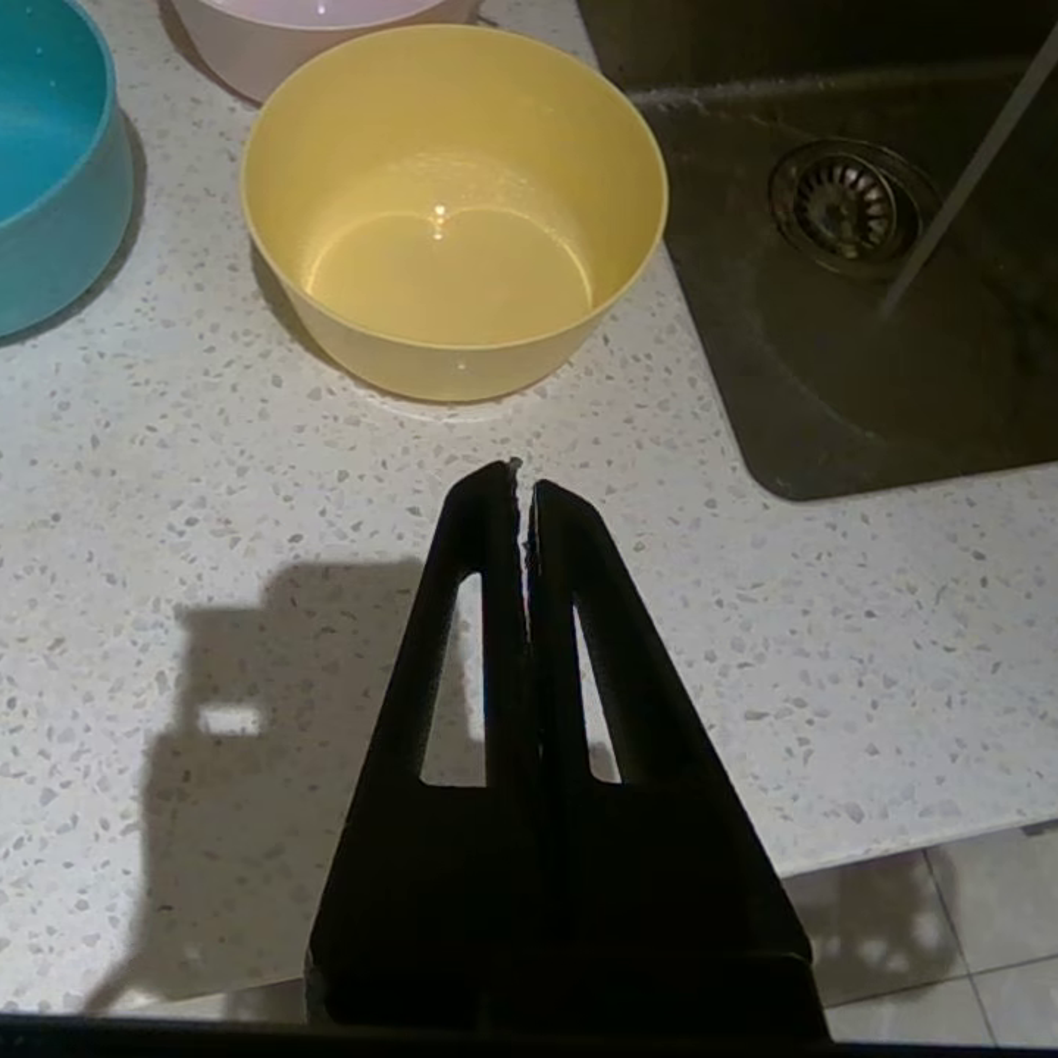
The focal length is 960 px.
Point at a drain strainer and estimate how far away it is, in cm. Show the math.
Location: (851, 200)
Opposite edges: (780, 162), (913, 243)
Size in the image = sqrt((913 - 780)**2 + (243 - 162)**2) = 156 px
Actual size ~ 5.8 cm
Depth = focal length * actual size / size in the image = 960 * 5.8 / 156 = 35.7 cm
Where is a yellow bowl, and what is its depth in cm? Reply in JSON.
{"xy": [453, 171], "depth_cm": 33.6}
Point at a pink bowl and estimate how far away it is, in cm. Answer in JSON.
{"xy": [244, 49], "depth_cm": 32.4}
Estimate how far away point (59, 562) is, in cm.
28.1
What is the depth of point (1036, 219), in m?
0.359
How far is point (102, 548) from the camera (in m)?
0.283
